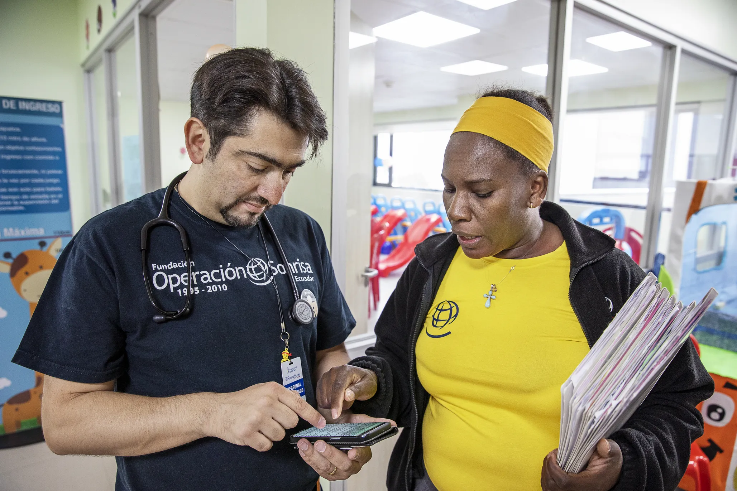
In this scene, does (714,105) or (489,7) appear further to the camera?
(714,105)

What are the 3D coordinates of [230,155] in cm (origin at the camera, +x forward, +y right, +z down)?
(95, -30, -19)

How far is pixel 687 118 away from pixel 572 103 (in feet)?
5.08

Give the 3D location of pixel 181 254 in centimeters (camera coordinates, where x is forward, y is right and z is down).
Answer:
(100, -42, 2)

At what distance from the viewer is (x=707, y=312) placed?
2.50 m

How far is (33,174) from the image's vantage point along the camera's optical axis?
2594 mm

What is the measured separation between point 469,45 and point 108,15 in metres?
2.78

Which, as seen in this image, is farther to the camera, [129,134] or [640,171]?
[640,171]

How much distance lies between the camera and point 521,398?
1.03 m

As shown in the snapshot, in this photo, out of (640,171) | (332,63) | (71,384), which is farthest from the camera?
(640,171)

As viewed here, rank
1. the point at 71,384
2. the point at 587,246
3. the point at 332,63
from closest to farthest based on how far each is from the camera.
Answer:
1. the point at 71,384
2. the point at 587,246
3. the point at 332,63

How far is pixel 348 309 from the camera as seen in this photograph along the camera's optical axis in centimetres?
137

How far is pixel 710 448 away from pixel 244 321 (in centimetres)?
253

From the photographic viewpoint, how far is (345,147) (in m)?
1.70

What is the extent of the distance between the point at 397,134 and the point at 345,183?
519 cm

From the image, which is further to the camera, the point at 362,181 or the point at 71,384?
the point at 362,181

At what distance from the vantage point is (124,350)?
3.10 feet

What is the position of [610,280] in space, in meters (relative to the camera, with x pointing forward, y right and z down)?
(1.07, 0.59, 0.08)

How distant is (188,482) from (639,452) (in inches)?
37.6

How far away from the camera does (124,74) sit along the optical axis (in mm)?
2986

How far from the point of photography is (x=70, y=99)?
325 centimetres

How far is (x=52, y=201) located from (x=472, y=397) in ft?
9.12

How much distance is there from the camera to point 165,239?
0.99 m
